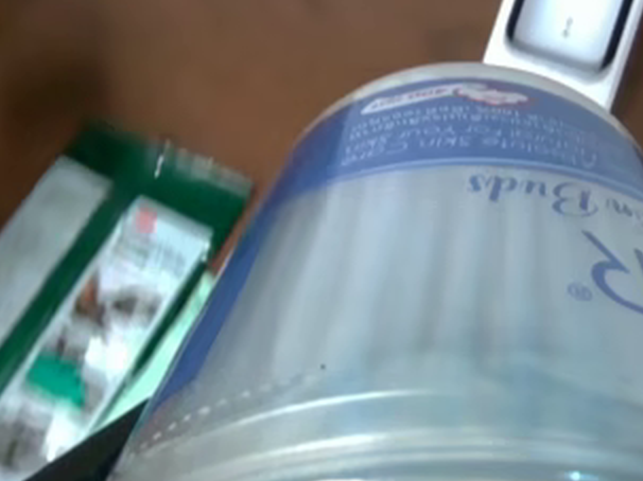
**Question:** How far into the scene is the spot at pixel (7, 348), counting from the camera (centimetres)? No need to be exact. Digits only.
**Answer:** 48

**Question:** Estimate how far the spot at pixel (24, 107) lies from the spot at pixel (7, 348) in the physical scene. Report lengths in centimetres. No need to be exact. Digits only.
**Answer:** 18

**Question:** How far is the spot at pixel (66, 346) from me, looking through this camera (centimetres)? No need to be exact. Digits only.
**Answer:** 48

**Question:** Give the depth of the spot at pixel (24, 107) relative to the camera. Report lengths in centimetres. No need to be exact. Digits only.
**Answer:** 55

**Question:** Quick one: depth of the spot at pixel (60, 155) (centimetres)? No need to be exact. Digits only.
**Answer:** 53

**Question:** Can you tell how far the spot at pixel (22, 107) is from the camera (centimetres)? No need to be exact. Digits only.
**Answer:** 55

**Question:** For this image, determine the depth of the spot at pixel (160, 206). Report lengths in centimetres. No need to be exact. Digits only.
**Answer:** 50

